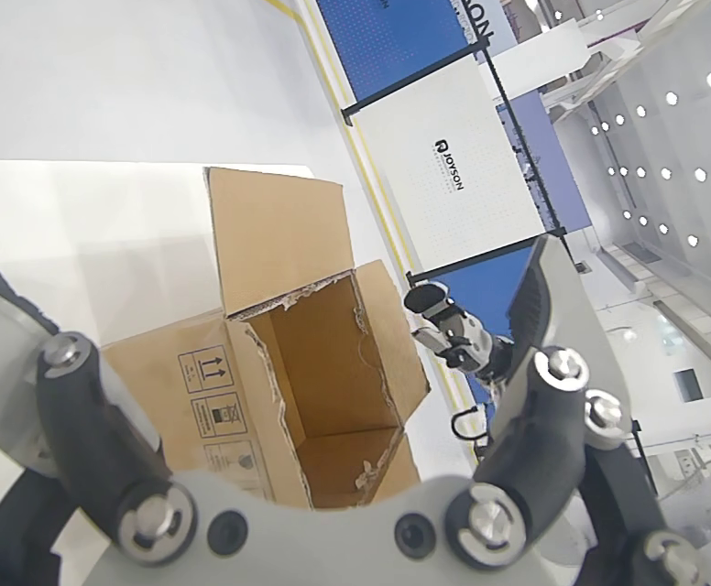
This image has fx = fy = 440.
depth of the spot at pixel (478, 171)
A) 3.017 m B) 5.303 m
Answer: A
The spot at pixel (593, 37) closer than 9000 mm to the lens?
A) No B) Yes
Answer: B
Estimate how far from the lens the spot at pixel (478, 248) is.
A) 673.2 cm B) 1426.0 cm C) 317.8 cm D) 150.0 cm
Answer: C
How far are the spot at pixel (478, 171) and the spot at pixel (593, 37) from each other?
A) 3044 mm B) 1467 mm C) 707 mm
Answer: A
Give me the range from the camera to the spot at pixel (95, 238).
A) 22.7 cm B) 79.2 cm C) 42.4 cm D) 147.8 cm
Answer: C
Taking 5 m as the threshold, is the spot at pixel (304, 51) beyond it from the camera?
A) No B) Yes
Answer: A
